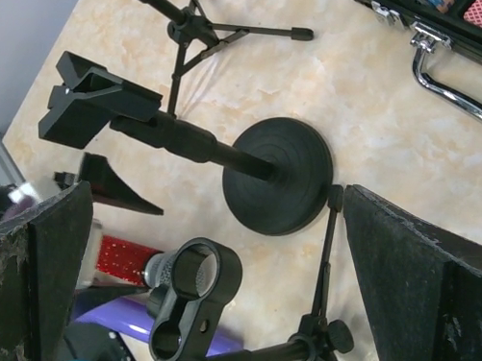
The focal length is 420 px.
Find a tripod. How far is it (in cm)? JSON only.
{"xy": [191, 29], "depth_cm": 42.4}
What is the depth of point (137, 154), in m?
0.52
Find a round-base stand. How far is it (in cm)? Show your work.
Location: (277, 177)
Opposite edges: (257, 231), (299, 121)
Size in the image = sqrt((299 - 257)^2 + (231 - 121)^2) = 118 px
Physical size: about 10.7 cm
Depth = focal length * physical size / size in the image = 420 * 10.7 / 118 = 38.1 cm
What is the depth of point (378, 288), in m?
0.12
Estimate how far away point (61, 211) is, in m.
0.12
